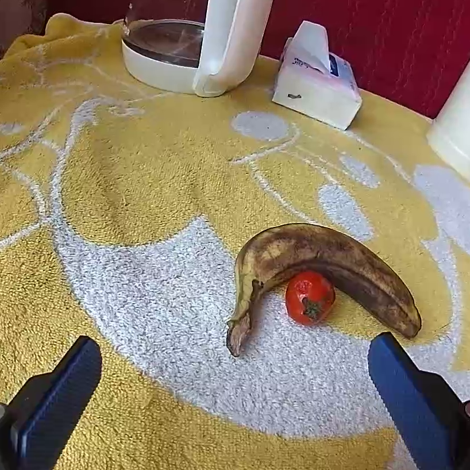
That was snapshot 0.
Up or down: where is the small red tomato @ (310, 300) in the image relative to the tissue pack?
down

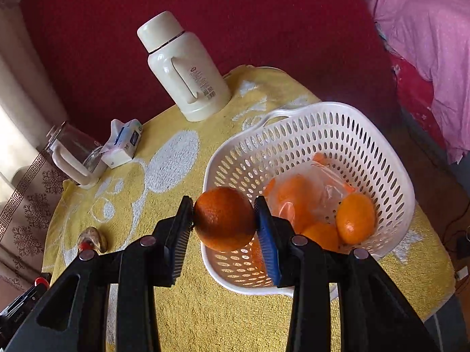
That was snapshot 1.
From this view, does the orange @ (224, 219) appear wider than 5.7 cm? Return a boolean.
false

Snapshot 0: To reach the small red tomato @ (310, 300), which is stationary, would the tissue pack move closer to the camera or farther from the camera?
closer

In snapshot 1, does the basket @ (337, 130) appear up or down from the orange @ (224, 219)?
up

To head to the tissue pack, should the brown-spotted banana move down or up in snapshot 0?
up

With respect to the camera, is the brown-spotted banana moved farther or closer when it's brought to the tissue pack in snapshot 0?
farther

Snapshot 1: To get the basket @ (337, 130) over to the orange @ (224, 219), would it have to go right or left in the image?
left

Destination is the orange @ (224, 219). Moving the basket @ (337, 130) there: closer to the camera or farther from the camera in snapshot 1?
closer

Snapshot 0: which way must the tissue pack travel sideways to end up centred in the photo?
left

